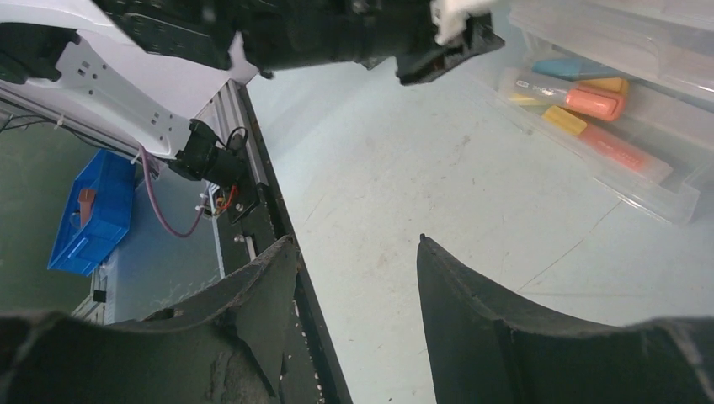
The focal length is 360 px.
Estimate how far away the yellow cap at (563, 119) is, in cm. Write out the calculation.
Actual span ≈ 4.0 cm
Edges: (546, 110), (583, 130)
Span in the image = √((583 − 546)² + (130 − 110)²) = 42 px
Depth = focal length × actual span ÷ span in the image = 360 × 4.0 ÷ 42 = 34.3 cm
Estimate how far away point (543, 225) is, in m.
0.344
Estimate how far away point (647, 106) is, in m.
0.325
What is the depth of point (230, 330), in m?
0.072
